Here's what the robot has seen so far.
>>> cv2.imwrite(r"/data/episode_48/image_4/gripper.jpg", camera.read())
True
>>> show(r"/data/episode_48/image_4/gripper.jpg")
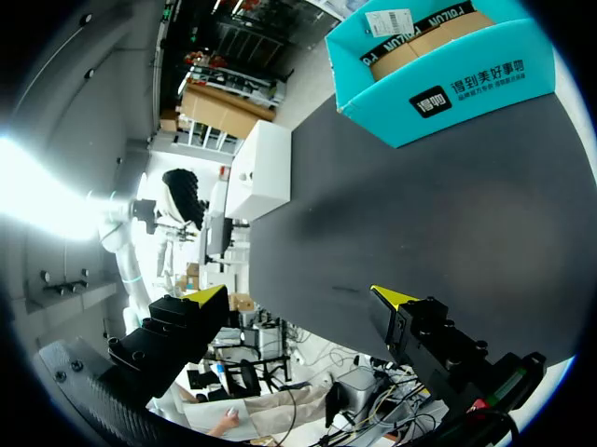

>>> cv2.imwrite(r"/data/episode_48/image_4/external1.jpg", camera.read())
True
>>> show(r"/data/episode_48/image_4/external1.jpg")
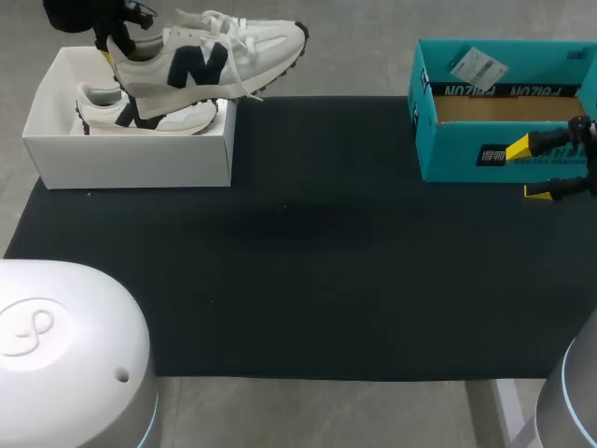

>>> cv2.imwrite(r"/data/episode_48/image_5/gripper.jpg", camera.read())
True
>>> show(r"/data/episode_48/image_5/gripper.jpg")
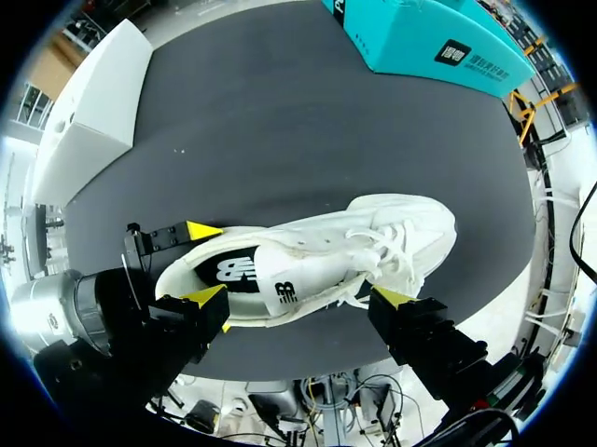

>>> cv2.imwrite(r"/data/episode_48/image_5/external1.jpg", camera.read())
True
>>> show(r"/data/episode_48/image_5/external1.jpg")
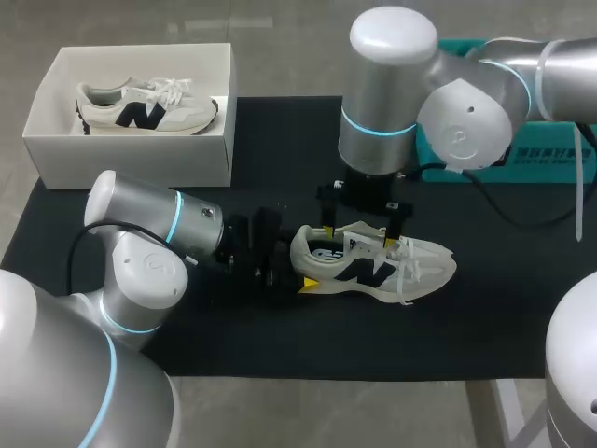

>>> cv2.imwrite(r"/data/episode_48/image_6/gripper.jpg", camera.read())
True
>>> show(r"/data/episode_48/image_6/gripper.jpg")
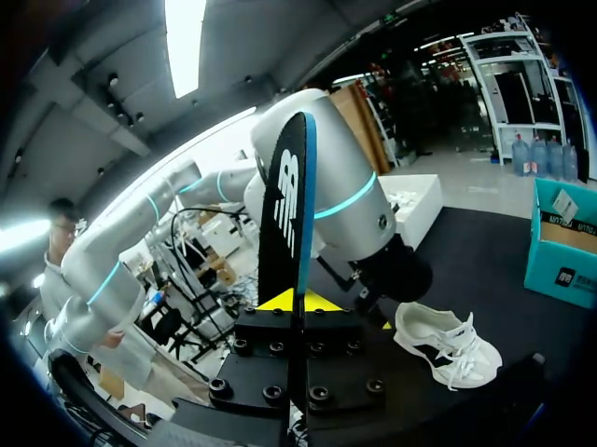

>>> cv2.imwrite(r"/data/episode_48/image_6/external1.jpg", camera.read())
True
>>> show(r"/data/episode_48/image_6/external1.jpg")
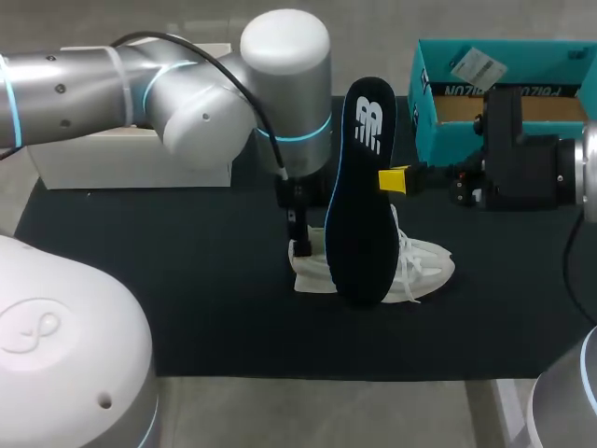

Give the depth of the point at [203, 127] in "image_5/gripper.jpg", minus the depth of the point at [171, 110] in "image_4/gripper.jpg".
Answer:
-132.4 inches.
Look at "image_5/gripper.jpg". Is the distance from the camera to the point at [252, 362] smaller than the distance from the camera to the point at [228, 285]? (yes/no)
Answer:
No.
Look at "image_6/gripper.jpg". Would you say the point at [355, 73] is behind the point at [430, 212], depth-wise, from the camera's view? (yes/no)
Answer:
Yes.
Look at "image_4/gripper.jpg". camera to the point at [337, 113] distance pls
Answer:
About 20.1 inches.
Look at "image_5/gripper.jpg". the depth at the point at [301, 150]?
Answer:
About 8.7 inches.
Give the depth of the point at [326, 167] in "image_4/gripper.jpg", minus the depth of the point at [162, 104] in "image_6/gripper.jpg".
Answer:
-86.1 inches.
